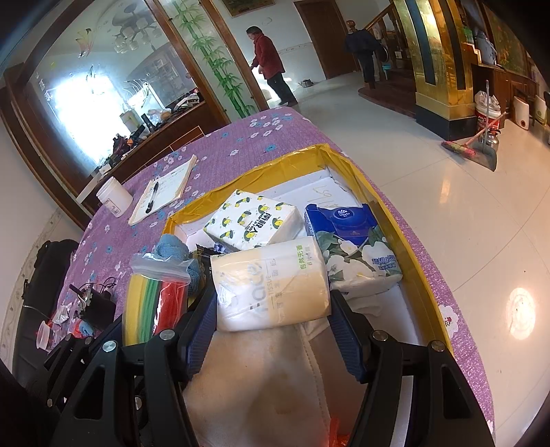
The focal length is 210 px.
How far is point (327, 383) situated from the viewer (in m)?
0.107

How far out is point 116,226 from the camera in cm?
49.4

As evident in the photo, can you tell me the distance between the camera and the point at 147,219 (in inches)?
16.12

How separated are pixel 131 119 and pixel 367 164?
1.695 m

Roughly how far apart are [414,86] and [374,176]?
164.5cm

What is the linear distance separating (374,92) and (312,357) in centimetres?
308.9

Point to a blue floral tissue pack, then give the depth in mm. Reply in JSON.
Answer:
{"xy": [354, 248], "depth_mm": 129}

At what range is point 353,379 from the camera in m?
0.104

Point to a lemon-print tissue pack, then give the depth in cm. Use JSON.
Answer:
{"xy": [253, 220], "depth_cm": 16.7}

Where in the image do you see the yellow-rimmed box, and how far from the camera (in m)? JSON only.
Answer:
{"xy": [392, 222], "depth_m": 0.119}

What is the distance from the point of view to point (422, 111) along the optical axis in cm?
129.8

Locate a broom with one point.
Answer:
(471,148)

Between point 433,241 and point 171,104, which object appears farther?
point 171,104

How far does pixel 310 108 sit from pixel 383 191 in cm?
207.3

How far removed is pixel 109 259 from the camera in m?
0.383

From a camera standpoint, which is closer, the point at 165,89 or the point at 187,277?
the point at 187,277

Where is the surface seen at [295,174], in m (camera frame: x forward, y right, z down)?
(0.238, 0.028, -0.073)

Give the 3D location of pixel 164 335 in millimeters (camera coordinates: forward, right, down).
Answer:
(73, -44, 41)

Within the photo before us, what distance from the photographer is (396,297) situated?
125mm

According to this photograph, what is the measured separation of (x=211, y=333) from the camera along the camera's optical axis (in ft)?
0.325

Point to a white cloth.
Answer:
[258, 378]

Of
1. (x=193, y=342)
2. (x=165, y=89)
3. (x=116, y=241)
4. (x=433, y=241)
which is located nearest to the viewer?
(x=193, y=342)

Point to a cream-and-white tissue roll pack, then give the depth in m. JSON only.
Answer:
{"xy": [272, 285], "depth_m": 0.114}
